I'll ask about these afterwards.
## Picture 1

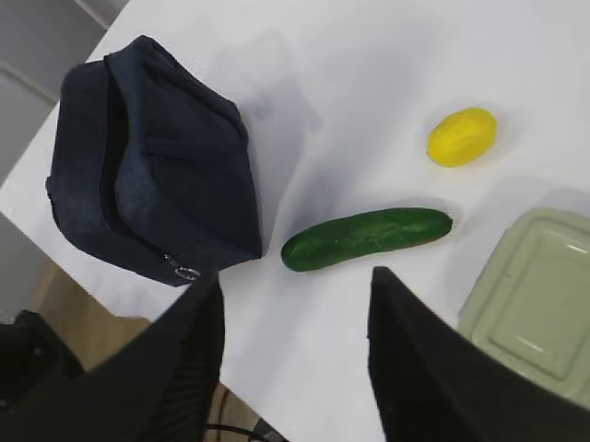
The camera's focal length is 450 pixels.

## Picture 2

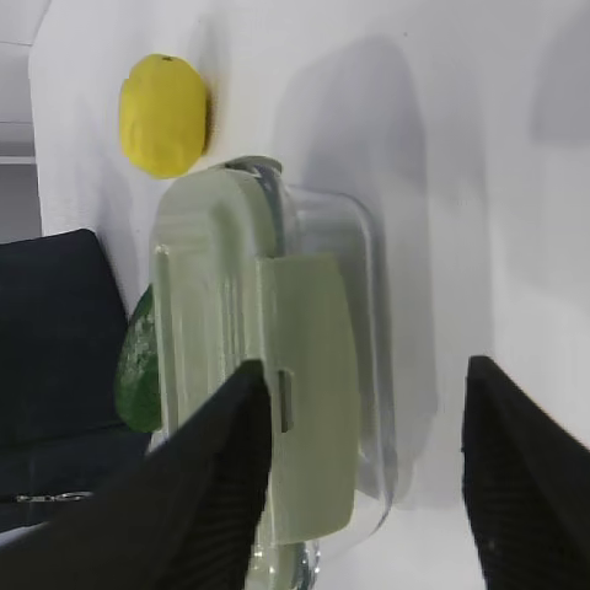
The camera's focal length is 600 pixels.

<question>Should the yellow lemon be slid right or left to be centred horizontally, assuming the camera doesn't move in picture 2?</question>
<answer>Right.</answer>
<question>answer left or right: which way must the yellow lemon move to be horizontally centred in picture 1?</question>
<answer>Left.</answer>
